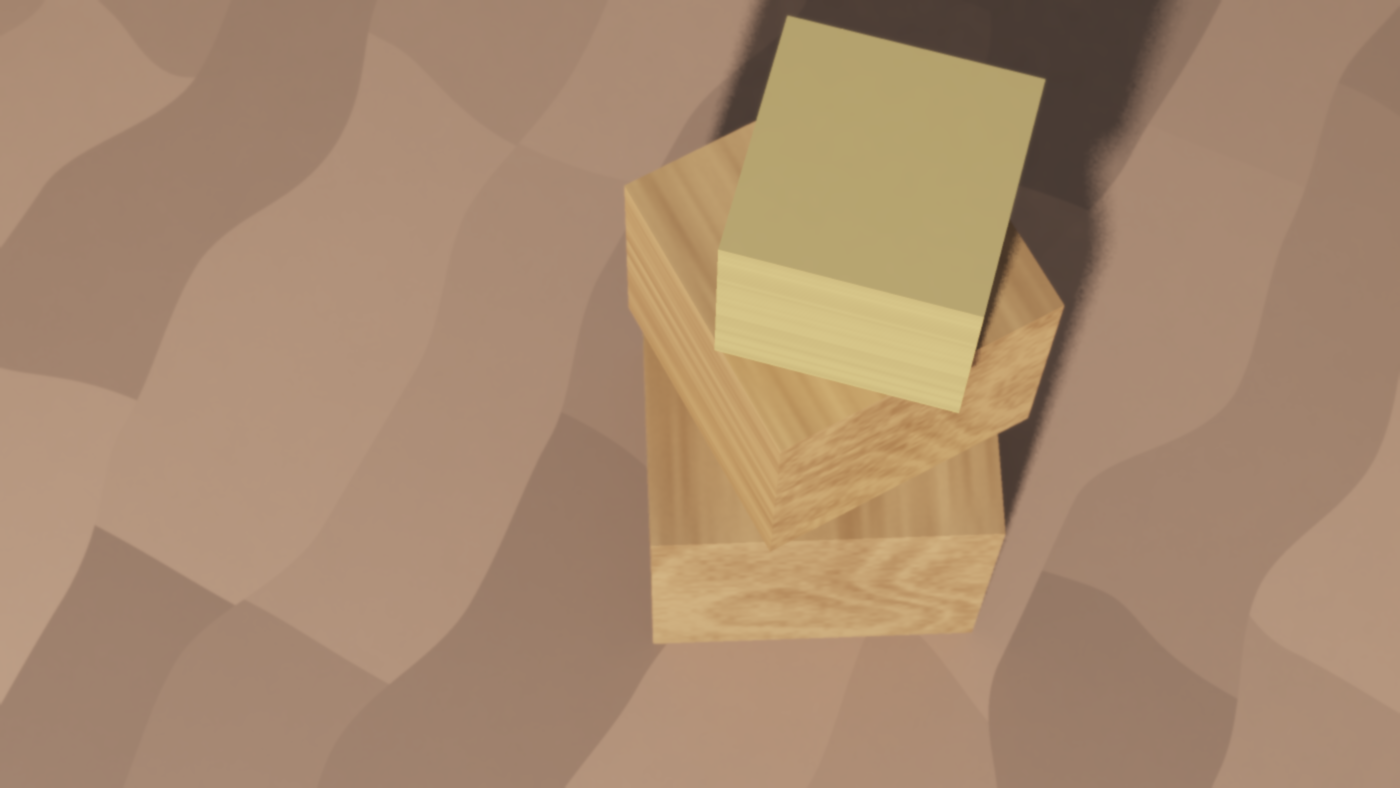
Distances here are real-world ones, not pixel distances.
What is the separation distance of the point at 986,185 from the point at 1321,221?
135 millimetres

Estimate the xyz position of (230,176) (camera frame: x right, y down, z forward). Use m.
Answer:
(-0.069, -0.032, 0.437)

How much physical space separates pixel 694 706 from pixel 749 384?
3.30 inches

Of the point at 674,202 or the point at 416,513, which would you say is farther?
the point at 416,513

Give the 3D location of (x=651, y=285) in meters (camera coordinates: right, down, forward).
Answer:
(-0.006, -0.013, 0.360)

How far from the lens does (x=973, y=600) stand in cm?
39.8

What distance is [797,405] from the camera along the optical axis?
0.337 meters

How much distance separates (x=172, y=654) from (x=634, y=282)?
0.092 m

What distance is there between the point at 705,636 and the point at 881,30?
9.9cm

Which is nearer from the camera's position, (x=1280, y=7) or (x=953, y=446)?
(x=953, y=446)

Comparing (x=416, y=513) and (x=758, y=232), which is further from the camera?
(x=416, y=513)

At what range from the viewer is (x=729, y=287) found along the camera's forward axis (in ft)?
1.053

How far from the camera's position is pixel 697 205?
0.346 m

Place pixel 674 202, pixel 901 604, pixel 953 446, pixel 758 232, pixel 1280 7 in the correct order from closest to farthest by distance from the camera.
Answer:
pixel 758 232, pixel 674 202, pixel 953 446, pixel 901 604, pixel 1280 7

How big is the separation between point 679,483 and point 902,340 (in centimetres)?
6.0

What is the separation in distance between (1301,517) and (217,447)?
15.4cm

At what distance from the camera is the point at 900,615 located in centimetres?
40.4

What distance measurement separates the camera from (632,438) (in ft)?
1.387

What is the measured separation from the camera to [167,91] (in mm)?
442

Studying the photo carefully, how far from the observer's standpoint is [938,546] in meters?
0.375

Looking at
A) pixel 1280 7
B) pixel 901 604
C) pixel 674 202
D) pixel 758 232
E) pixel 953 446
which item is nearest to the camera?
pixel 758 232

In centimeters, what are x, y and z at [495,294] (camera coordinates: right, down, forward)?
(-3.0, -1.4, 43.0)

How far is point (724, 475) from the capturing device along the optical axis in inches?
14.71
